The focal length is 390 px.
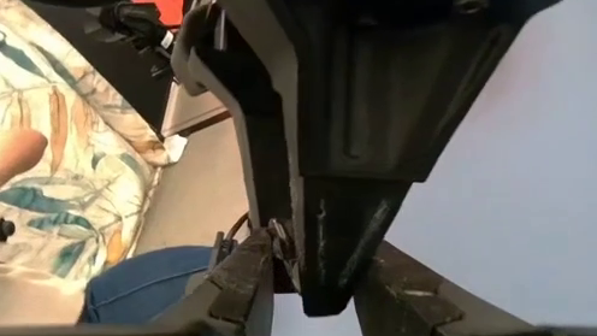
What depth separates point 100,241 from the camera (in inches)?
70.20

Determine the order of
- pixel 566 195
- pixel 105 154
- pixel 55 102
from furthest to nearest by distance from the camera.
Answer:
pixel 105 154 → pixel 55 102 → pixel 566 195

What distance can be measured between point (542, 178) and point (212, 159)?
1765 mm

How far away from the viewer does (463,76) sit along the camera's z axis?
0.08 metres

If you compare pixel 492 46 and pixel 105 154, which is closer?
pixel 492 46

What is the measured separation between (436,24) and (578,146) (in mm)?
237

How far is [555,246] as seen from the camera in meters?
0.23

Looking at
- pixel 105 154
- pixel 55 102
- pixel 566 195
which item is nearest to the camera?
pixel 566 195

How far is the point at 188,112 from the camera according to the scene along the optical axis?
7.532 feet

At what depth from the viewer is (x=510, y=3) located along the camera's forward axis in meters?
0.07

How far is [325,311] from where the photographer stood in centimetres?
9.1

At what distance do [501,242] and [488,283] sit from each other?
27 mm

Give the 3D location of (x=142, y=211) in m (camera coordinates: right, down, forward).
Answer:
(-0.802, 0.223, 1.948)

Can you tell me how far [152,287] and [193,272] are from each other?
0.221 ft

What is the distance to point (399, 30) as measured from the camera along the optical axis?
0.238ft

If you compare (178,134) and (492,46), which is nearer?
(492,46)

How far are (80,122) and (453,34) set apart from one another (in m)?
1.97

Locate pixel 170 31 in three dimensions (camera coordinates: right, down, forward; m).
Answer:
(-0.217, -0.230, 0.653)

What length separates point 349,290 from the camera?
0.09 meters

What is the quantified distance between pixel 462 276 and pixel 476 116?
12.7 centimetres

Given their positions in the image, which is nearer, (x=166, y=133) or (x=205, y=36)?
(x=205, y=36)

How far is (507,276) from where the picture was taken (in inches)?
9.25

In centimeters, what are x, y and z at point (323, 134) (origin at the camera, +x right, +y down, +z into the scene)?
(0.5, -0.6, 7.5)
